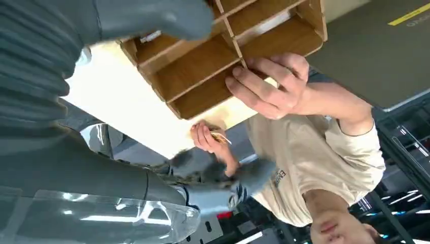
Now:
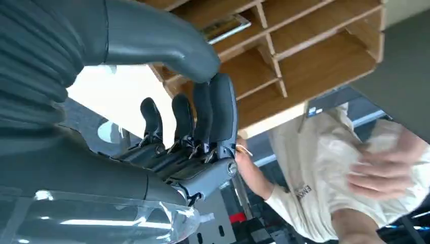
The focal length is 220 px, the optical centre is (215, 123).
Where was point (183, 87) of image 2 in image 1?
[156, 73]
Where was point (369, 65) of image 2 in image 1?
[318, 43]
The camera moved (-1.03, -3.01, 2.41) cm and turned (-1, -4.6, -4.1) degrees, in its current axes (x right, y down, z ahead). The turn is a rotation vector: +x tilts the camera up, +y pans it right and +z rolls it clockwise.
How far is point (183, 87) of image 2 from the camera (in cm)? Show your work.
Same point in image 1: (156, 73)
Lens distortion: small
Corrected for the turn = (156, 73) rotated by (1, 4.6, 4.1) degrees = (178, 66)
Shift in y = 66 − 87 = -21 px
Pixels from centre = 66 − 123 = -57 px
Depth = (focal length × move down − pixels from centre × move ahead) / shift = (220 × (-3.01) − (-57) × 2.41) / (-21) = (-662.2 − (-137.37)) / (-21) = -524.83 / (-21) = 25.0 cm
